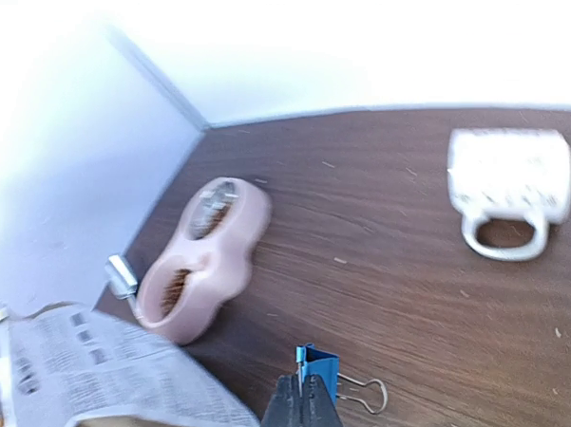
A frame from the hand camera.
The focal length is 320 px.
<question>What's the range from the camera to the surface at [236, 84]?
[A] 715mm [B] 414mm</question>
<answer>[A] 715mm</answer>
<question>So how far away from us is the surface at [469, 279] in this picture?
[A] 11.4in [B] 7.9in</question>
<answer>[A] 11.4in</answer>
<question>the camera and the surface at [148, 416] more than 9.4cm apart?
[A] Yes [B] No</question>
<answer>[A] Yes</answer>
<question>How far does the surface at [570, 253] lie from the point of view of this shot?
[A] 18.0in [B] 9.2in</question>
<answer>[B] 9.2in</answer>
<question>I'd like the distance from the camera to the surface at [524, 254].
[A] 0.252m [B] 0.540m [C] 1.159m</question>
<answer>[A] 0.252m</answer>
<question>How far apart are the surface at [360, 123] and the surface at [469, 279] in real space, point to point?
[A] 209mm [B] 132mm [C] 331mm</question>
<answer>[C] 331mm</answer>
